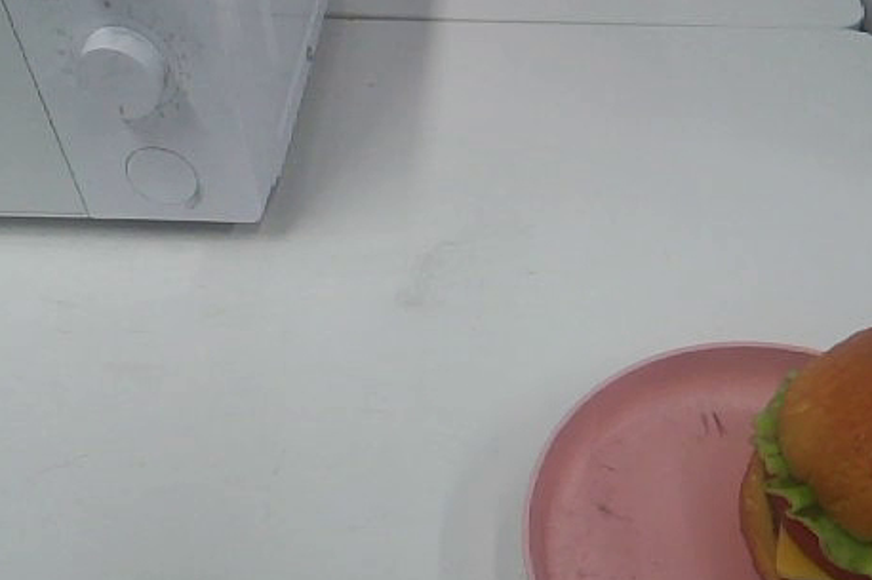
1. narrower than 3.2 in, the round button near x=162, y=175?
yes
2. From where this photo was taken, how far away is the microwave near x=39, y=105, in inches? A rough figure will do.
about 18 in
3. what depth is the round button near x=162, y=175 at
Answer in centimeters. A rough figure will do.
about 49 cm
